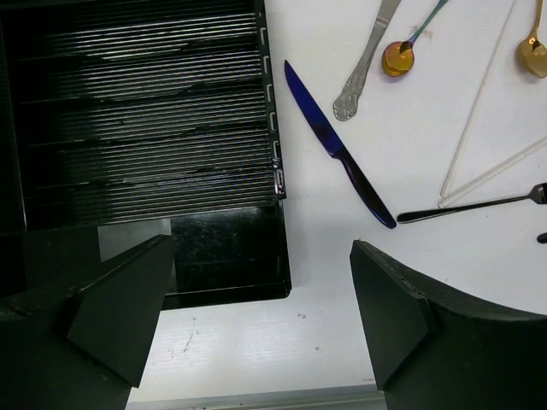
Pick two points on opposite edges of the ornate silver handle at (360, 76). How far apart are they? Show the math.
True size ≈ 12.0 cm
Endpoints: (339, 120), (388, 22)
Size in the image = √((388 − 339)² + (120 − 22)²) = 110 px
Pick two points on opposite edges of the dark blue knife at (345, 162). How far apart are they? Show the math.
True size ≈ 20.1 cm
Endpoints: (285, 73), (388, 227)
Size in the image = √((388 − 285)² + (227 − 73)²) = 185 px
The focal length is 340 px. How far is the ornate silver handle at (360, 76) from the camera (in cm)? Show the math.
Distance from the camera = focal length × true size / size in the image = 340 × 12.0 / 110 = 37.1 cm
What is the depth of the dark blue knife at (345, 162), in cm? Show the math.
Distance from the camera = focal length × true size / size in the image = 340 × 20.1 / 185 = 36.9 cm
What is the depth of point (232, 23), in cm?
35.4
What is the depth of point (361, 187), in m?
0.364
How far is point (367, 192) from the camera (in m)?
0.364
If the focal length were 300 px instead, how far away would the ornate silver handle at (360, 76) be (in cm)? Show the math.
Distance from the camera = focal length × true size / size in the image = 300 × 12.0 / 110 = 32.7 cm
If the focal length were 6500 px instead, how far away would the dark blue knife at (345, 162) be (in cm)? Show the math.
Distance from the camera = focal length × true size / size in the image = 6500 × 20.1 / 185 = 706.2 cm
